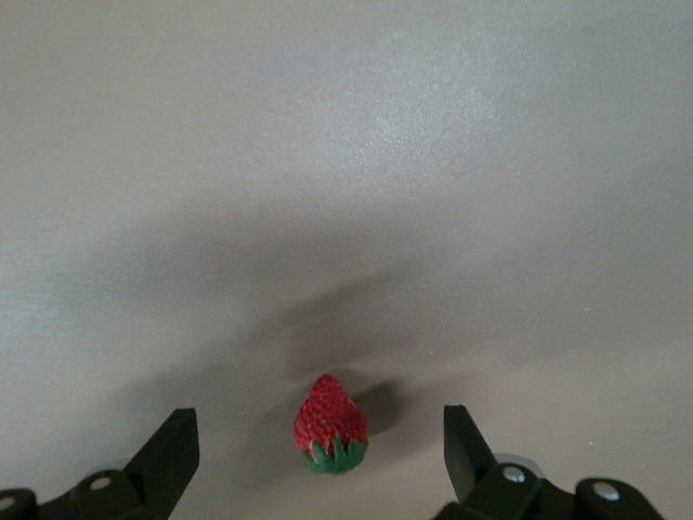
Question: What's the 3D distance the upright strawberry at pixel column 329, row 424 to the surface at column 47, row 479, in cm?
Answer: 14

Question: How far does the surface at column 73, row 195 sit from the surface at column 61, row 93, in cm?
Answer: 4

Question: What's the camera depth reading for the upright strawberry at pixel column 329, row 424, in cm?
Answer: 18

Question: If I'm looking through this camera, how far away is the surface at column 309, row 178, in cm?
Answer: 18

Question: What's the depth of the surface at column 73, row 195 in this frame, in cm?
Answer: 17

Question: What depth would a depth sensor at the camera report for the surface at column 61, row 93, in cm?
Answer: 17

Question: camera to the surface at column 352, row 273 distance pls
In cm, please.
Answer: 18

